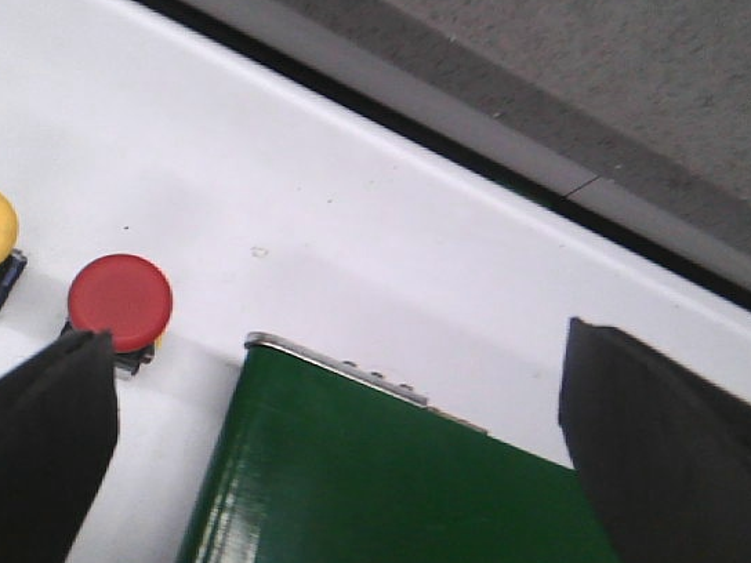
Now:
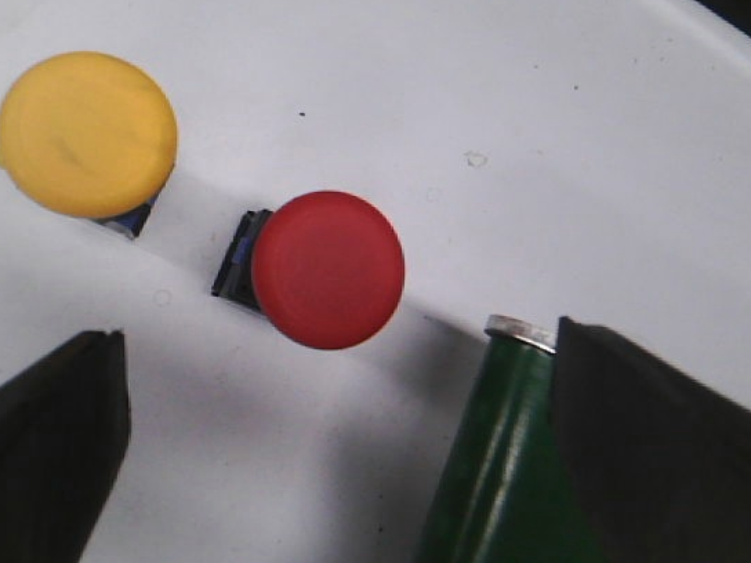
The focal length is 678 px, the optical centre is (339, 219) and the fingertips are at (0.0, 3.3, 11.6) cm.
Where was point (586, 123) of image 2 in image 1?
[340, 224]
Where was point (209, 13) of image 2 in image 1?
[58, 164]
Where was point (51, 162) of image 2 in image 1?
out of view
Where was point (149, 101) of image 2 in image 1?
out of view
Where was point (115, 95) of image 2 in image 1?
out of view
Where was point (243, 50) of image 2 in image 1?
[83, 187]
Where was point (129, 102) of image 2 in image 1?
out of view
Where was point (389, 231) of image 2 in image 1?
[161, 276]
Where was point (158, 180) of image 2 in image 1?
[4, 251]
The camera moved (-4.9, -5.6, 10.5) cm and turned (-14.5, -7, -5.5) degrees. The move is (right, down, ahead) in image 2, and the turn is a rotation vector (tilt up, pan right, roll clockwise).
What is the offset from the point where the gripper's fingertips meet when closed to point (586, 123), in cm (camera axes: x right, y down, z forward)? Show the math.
In image 1: (340, 224)
Lens distortion: small
With the camera's turn undone = (340, 224) rotated by (14.5, 7, 5.5) degrees = (433, 53)
Disparity in x = 433 − 586 = -153 px
Pixels from centre = 433 − 339 = 94 px
Depth = (focal length × move right − pixels from centre × move ahead) ÷ disparity = (678 × (-4.9) − 94 × 10.5) ÷ (-153) = (-3322.2 − 987) ÷ (-153) = -4309.2 ÷ (-153) = 28.2 cm
Right of the camera = (x − centre x) × depth ÷ focal length = (586 − 339) × 28.2 ÷ 678 = 10.3 cm
Down from the camera = (y − centre y) × depth ÷ focal length = (123 − 219) × 28.2 ÷ 678 = -4.0 cm
Offset = (right, down, depth) − fingertips = (10.3, -4.0, 28.2) − (0.0, 3.3, 11.6) = (10.3, -7.3, 16.6) cm
Would the fingertips close on that exact spot? no
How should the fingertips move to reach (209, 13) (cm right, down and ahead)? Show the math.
In image 1: (58, 164)
Lens distortion: small
With the camera's turn undone = (58, 164) rotated by (14.5, 7, 5.5) degrees = (153, -34)
Disparity in x = 153 − 209 = -56 px
Pixels from centre = 153 − 339 = -186 px
Depth = (focal length × move right − pixels from centre × move ahead) ÷ disparity = (678 × (-4.9) − (-186) × 10.5) ÷ (-56) = (-3322.2 − (-1953)) ÷ (-56) = -1369.2 ÷ (-56) = 24.4 cm
Right of the camera = (x − centre x) × depth ÷ focal length = (209 − 339) × 24.4 ÷ 678 = -4.7 cm
Down from the camera = (y − centre y) × depth ÷ focal length = (13 − 219) × 24.4 ÷ 678 = -7.4 cm
Offset = (right, down, depth) − fingertips = (-4.7, -7.4, 24.4) − (0.0, 3.3, 11.6) = (-4.7, -10.7, 12.8) cm
Would the fingertips close on that exact spot? no
